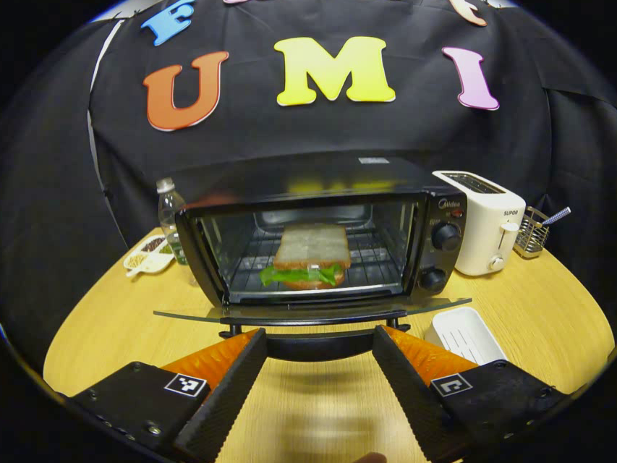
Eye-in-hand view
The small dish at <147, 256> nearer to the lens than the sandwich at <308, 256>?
No.
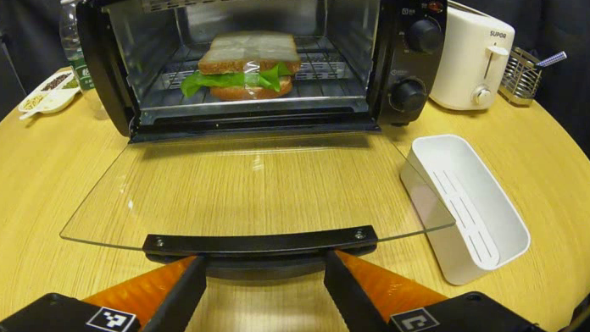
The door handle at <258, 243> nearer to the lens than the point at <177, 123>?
Yes.
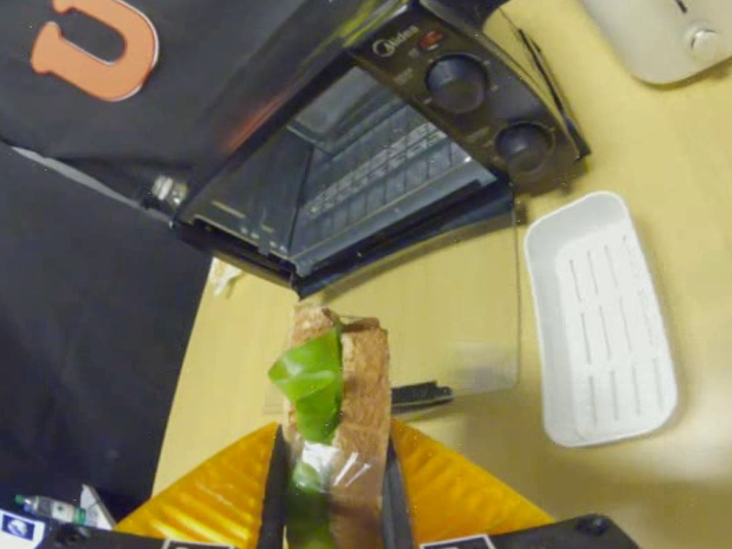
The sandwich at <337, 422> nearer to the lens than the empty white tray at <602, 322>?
Yes.
